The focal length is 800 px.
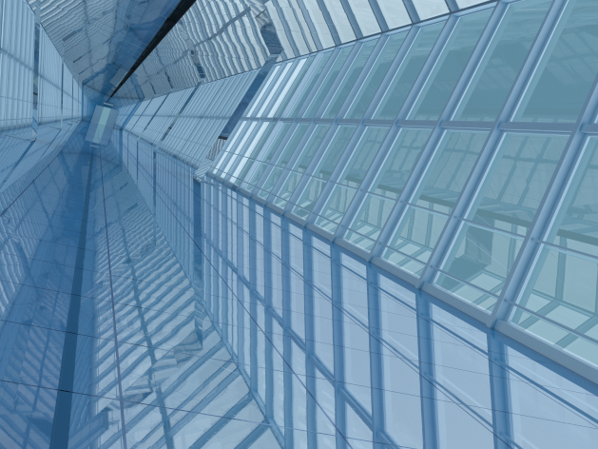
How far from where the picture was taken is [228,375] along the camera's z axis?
4.76 m

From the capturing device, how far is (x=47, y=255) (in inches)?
270

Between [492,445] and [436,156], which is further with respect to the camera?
[436,156]

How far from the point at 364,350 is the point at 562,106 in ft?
114

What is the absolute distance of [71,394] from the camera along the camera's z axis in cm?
387

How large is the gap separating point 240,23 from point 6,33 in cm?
816

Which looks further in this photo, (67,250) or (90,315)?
(67,250)

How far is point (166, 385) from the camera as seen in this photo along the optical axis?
14.2 feet

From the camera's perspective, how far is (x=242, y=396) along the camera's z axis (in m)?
4.45

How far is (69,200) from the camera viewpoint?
11.1 m

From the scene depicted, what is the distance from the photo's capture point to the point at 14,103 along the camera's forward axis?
23.2 meters

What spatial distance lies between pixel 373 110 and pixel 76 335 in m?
12.6

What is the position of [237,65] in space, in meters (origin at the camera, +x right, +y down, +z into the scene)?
(-2.58, -6.13, 32.77)

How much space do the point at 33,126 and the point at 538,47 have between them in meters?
16.9

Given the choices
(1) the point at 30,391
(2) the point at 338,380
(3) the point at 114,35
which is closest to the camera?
(1) the point at 30,391

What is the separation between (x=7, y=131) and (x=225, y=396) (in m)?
20.6

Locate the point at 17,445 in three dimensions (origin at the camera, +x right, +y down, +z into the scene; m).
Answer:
(-0.93, 0.68, 3.23)

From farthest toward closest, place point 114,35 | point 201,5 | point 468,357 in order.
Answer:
point 114,35 > point 201,5 > point 468,357

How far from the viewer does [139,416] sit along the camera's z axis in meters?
3.81

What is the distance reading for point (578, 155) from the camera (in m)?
9.03

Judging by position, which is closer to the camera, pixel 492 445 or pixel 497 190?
pixel 492 445

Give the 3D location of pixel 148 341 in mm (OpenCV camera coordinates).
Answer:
(-819, 586, 5049)

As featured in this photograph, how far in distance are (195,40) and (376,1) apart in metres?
10.3
